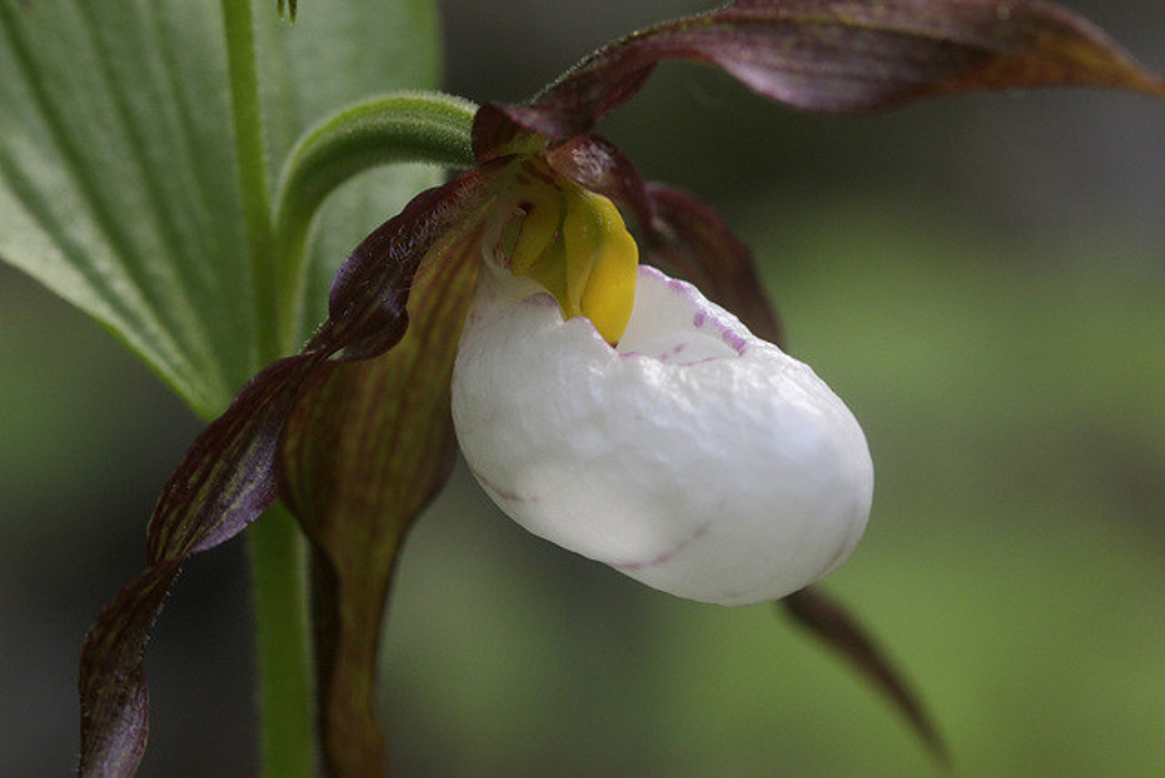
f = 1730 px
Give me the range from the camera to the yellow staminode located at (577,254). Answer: 4.1in.
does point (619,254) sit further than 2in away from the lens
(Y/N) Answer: Y.
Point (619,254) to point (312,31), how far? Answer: 1.2in.
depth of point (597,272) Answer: 4.0in.
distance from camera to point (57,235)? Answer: 4.2in.
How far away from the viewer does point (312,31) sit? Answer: 4.7in.
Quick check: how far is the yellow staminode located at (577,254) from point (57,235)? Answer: 1.3in.
